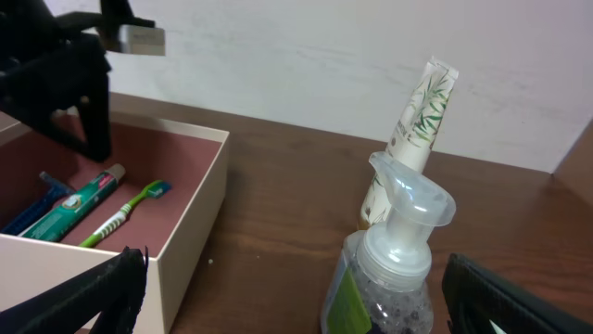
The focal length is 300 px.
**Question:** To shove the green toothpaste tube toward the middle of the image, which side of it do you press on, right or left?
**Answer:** left

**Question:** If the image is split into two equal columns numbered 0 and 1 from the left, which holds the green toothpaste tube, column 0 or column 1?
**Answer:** column 0

